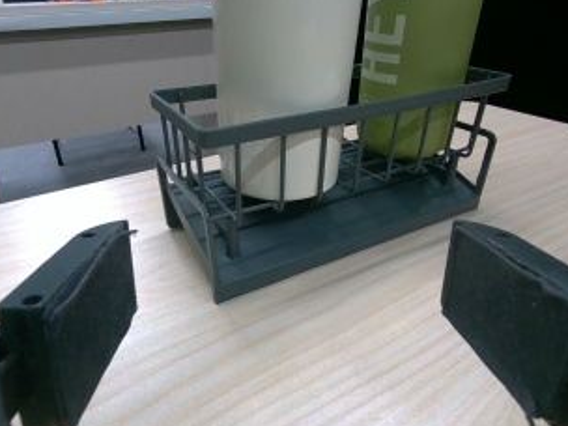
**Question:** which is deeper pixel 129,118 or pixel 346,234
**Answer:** pixel 129,118

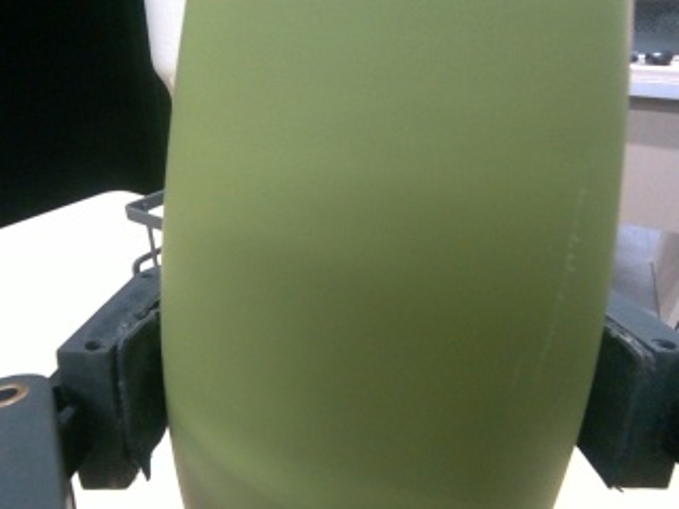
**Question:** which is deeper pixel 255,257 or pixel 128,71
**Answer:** pixel 128,71

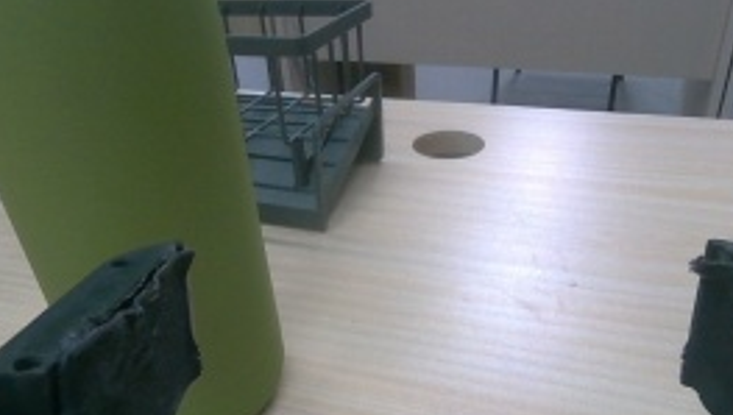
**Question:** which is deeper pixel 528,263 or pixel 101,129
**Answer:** pixel 528,263

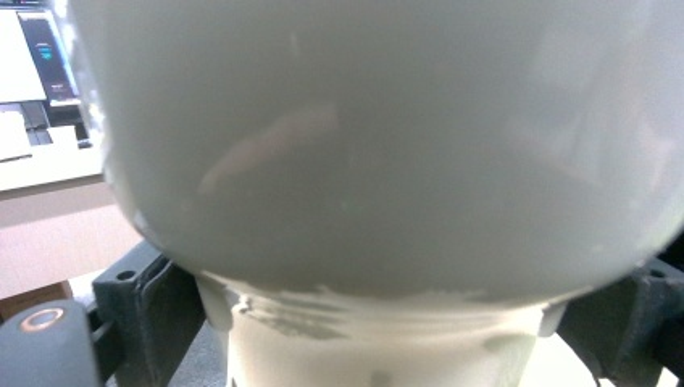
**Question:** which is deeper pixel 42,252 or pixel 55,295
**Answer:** pixel 55,295

